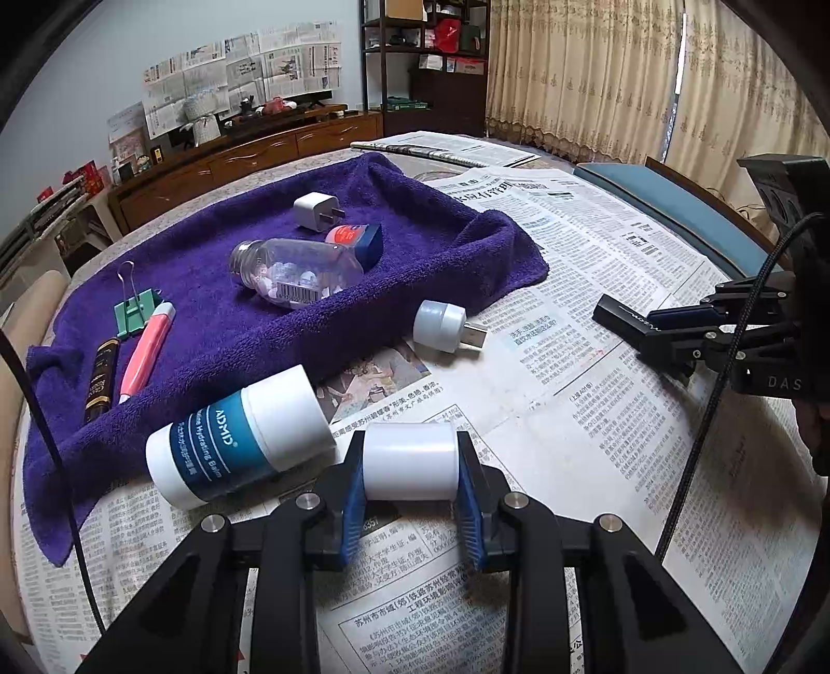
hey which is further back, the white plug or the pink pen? white plug
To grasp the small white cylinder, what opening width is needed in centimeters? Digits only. 3.1
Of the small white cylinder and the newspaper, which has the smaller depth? small white cylinder
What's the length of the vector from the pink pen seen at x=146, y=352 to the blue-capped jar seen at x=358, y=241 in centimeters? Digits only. 15.3
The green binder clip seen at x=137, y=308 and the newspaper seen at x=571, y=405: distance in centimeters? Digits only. 28.3
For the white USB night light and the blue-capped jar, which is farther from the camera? blue-capped jar
